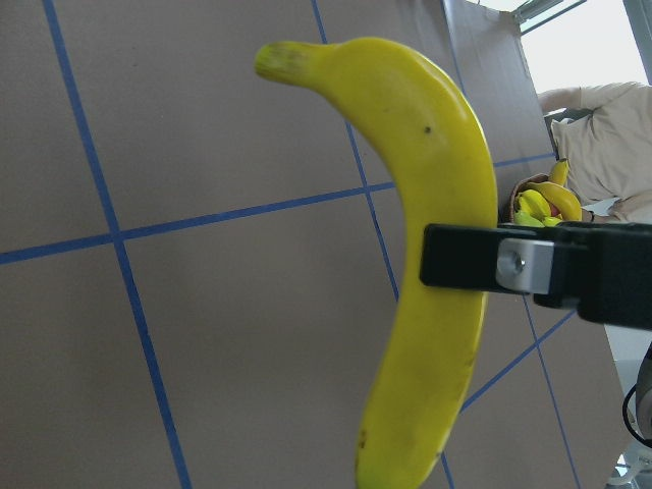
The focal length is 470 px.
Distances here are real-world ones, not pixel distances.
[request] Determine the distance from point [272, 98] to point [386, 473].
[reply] roughly 22 inches
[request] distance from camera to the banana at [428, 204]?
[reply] roughly 7 inches
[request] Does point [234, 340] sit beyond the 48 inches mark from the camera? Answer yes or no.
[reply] no
